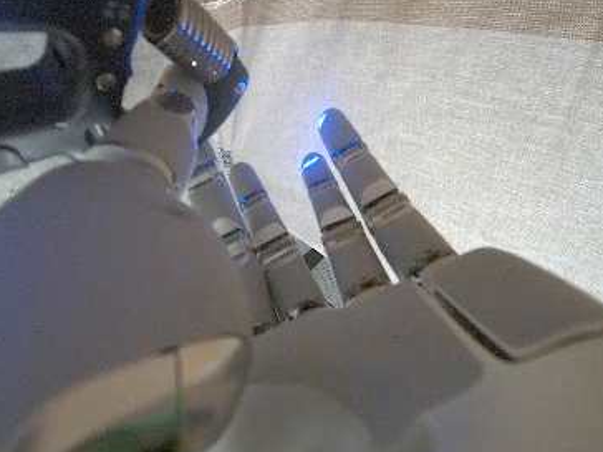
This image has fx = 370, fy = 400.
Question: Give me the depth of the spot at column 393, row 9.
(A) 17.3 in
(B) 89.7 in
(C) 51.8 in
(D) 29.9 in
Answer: (A) 17.3 in

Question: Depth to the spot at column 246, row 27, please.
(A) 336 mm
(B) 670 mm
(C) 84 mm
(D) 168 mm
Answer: (B) 670 mm

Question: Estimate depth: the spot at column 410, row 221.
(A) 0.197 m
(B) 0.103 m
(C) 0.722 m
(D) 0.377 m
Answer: (B) 0.103 m

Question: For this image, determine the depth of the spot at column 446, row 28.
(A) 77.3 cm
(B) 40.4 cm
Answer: (B) 40.4 cm

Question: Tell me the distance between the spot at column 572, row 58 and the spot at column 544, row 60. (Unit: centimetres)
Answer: 2.3 cm

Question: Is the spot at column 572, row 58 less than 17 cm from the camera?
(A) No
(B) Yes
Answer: (A) No

